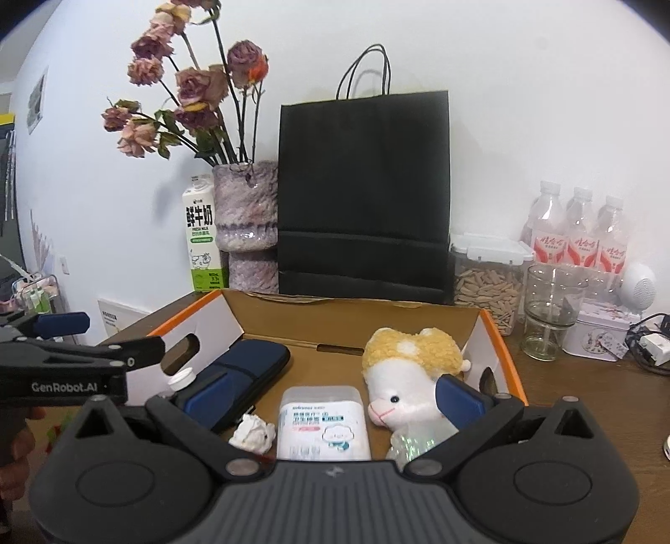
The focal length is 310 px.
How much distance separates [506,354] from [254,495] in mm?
245

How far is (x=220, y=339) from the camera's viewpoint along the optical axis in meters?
0.370

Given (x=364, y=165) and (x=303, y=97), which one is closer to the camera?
(x=364, y=165)

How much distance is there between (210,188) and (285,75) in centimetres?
26.3

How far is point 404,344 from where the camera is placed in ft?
0.939

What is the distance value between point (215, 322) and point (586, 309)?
0.504 metres

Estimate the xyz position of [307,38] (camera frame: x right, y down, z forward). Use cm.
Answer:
(-5.4, -49.4, 42.5)

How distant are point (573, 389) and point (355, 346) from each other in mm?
281

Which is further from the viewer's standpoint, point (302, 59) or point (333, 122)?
point (302, 59)

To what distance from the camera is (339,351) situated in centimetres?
38.4

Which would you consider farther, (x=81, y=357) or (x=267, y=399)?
(x=267, y=399)

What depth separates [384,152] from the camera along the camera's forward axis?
37.5 centimetres

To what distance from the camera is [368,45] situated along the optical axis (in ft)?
1.315

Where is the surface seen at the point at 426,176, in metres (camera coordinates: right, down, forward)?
(0.114, -0.159, 0.361)

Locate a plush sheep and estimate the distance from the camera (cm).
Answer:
(413, 377), 25.3 cm

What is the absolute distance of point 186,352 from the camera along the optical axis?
0.315 metres

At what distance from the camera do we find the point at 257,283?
0.534 m

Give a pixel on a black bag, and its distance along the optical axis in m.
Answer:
[364,193], 0.407 m

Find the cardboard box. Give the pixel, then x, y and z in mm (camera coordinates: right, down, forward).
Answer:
(364, 320), at (34, 21, 364)

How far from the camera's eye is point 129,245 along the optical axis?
0.820 m
